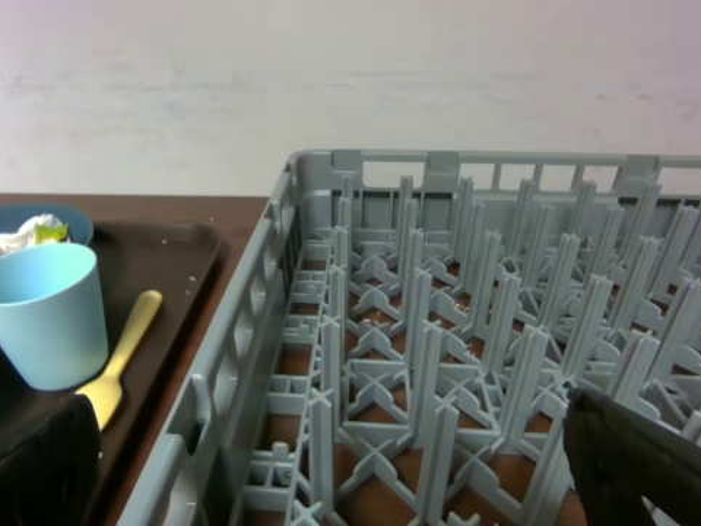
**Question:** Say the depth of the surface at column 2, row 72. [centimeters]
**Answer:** Approximately 54.5 cm.

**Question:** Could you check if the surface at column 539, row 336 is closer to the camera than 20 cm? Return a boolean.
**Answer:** False

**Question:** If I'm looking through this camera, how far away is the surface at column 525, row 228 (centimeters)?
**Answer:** Approximately 47.1 cm.

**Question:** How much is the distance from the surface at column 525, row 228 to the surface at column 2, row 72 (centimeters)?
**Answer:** Approximately 63.0 cm.

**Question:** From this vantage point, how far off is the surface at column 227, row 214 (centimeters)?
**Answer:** Approximately 57.4 cm.

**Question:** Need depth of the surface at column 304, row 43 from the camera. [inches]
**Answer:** Approximately 20.8 in.

